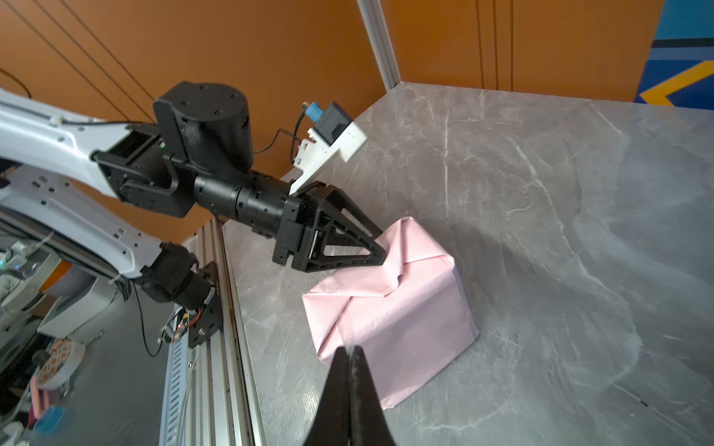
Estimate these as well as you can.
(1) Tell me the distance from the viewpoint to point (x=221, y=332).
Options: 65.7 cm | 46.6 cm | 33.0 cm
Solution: 46.6 cm
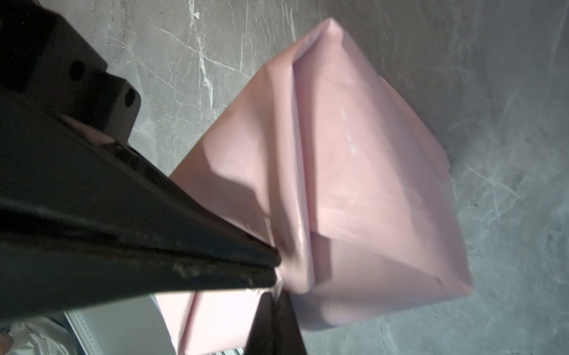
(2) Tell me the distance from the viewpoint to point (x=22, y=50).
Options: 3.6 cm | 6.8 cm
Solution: 6.8 cm
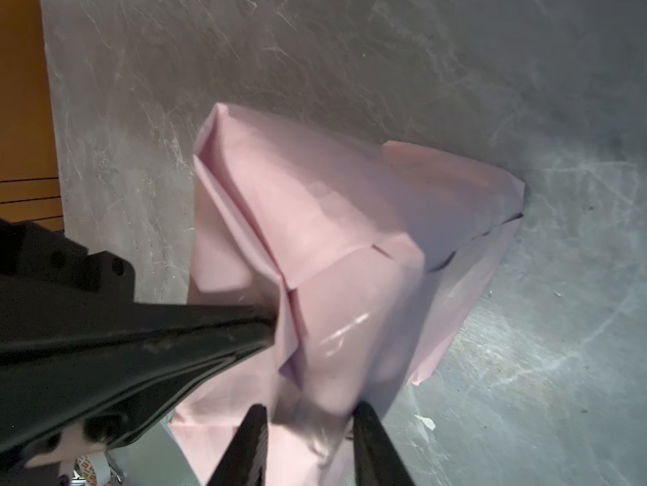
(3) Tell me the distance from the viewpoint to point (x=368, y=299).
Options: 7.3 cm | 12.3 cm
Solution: 7.3 cm
